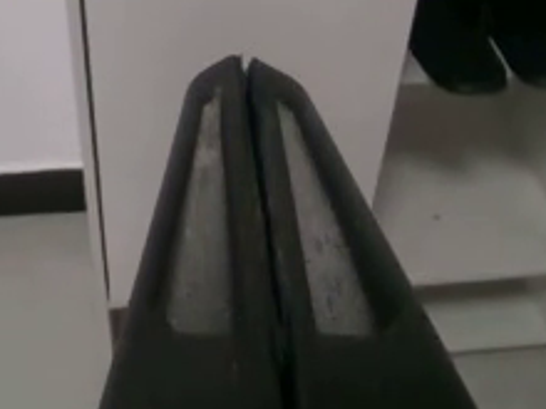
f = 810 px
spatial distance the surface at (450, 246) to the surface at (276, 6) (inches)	15.7
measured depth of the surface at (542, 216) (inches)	35.9
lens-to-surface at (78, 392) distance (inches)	34.7
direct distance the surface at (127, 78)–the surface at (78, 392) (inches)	17.0
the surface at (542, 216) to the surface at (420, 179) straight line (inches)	5.2
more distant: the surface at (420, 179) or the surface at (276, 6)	surface at (420, 179)
